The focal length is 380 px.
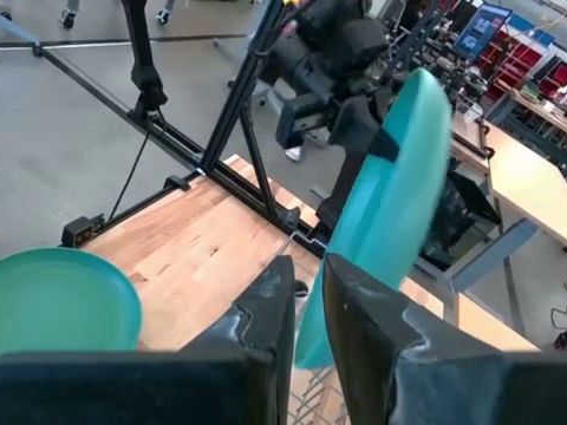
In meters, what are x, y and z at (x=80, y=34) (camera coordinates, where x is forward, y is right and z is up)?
(2.698, -1.481, 1.300)

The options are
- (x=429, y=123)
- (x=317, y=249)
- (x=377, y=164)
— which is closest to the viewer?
(x=429, y=123)

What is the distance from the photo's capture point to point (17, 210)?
1.491m

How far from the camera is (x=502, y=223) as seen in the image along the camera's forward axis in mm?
2620

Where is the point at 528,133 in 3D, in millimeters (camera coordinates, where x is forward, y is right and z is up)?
(4483, 2798, 900)

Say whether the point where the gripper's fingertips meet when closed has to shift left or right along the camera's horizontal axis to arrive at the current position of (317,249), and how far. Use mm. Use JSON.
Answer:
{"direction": "right", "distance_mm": 81}

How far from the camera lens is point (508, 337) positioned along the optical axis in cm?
118.4

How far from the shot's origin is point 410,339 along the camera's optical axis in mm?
64

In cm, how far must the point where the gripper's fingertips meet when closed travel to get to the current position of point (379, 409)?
4.9

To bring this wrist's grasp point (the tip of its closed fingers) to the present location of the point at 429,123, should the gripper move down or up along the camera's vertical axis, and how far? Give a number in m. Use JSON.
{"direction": "up", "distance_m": 0.071}

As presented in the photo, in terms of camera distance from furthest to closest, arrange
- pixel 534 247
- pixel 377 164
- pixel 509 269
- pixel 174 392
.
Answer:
pixel 534 247, pixel 509 269, pixel 377 164, pixel 174 392

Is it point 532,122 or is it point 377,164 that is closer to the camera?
point 377,164

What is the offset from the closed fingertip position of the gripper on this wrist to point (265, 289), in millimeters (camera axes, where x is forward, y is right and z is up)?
(-26, -9, 0)

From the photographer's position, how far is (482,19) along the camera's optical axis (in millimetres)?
3039

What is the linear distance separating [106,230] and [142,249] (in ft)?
0.256

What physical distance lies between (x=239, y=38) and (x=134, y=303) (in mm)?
4139

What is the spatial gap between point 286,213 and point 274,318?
96.4 cm

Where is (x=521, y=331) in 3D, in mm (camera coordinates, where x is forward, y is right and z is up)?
(2700, 1628, -813)

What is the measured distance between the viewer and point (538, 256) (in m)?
3.871

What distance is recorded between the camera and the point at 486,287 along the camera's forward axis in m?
2.929

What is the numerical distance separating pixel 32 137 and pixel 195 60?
1.834 metres

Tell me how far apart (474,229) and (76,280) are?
2565 mm

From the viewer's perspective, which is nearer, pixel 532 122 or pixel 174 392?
pixel 174 392

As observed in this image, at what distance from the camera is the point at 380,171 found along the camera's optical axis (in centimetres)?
39.2

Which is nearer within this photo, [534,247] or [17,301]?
[17,301]

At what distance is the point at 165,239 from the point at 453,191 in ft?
7.886

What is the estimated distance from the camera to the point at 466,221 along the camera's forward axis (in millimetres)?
2621
